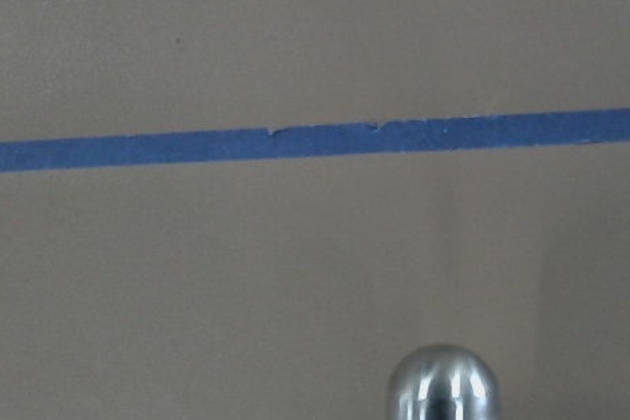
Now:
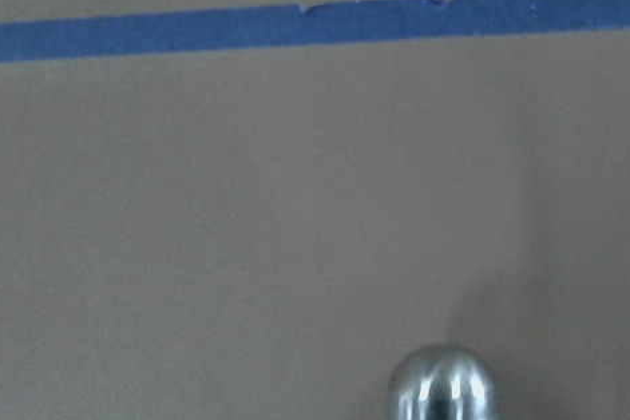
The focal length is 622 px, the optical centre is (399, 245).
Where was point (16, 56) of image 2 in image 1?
[45, 166]
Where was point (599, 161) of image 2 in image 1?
[499, 247]
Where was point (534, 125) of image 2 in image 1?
[448, 219]
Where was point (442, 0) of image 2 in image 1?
[376, 126]
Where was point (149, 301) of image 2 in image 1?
[144, 360]
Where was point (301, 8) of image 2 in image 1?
[269, 131]
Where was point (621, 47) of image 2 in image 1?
[512, 161]
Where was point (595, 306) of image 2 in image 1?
[500, 362]
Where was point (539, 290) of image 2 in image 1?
[456, 349]
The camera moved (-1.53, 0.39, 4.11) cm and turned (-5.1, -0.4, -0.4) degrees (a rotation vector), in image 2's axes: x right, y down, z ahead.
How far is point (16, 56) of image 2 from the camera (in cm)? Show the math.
Match in image 1: (45, 166)
Lens distortion: small
With the camera's turn undone = (45, 166) rotated by (5.1, 0.4, 0.4) degrees = (46, 107)
Parallax in y = 107 - 56 = 51 px
Pixels from centre = 107 - 245 = -138 px
Depth = (focal length * move down - pixels from centre * move ahead) / parallax = (622 * 0.39 - (-138) * 4.11) / 51 = (242.58 - (-567.18)) / 51 = 809.76 / 51 = 15.9 cm
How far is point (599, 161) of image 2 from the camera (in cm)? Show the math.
Match in image 1: (499, 247)
Lens distortion: small
With the camera's turn undone = (499, 247) rotated by (5.1, 0.4, 0.4) degrees = (504, 192)
Parallax in x = 504 - 599 = -95 px
Pixels from centre = 504 - 399 = 105 px
Depth = (focal length * move right - pixels from centre * move ahead) / parallax = (622 * (-1.53) - 105 * 4.11) / (-95) = (-951.66 - 431.55) / (-95) = -1383.21 / (-95) = 14.6 cm
